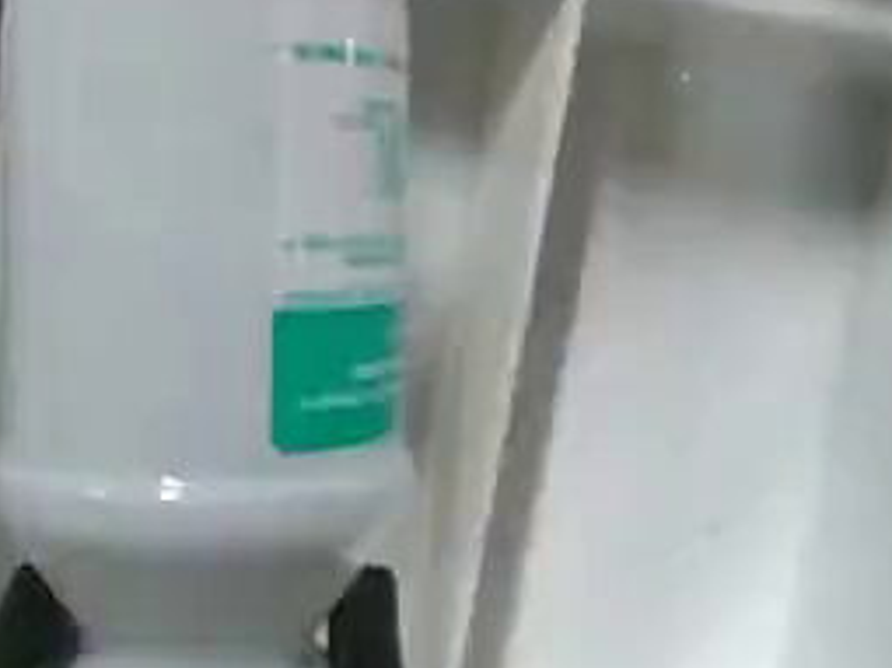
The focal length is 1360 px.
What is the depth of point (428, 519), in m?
0.197
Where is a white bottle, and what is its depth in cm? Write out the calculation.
Pixel: (197, 456)
Edges: (4, 353), (399, 362)
Apparent size = √((399 - 4)² + (362 - 353)²) = 395 px
Physical size ≈ 4.0 cm
Distance = focal length · physical size / apparent size = 1360 · 4.0 / 395 = 13.8 cm
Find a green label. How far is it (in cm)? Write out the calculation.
Pixel: (337, 351)
Edges: (335, 299), (335, 445)
Apparent size = 445 - 299 = 146 px
Physical size ≈ 1.4 cm
Distance = focal length · physical size / apparent size = 1360 · 1.4 / 146 = 13.0 cm
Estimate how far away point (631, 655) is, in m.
0.215
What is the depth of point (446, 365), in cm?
20.0
